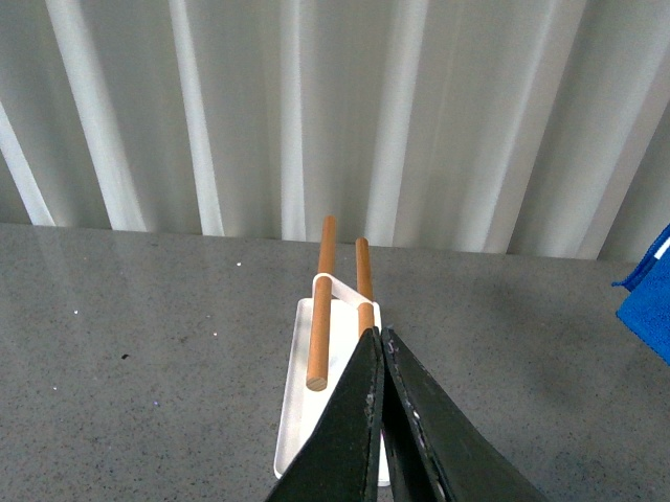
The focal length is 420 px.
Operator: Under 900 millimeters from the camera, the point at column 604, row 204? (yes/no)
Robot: Yes
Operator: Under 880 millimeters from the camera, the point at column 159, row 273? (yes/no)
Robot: Yes
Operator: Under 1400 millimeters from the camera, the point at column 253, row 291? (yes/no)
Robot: Yes
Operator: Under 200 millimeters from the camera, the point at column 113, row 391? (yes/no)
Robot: No
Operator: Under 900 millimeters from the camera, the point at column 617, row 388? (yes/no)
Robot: Yes
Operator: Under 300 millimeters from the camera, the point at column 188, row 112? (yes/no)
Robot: No
